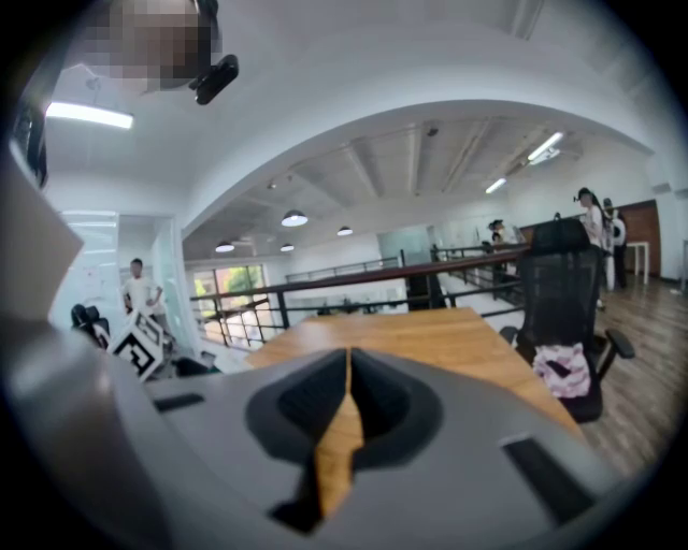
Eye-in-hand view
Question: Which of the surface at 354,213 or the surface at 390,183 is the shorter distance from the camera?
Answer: The surface at 390,183.

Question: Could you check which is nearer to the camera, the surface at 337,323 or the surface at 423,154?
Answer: The surface at 337,323.

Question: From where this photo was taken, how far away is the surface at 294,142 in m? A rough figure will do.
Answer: About 1.1 meters.

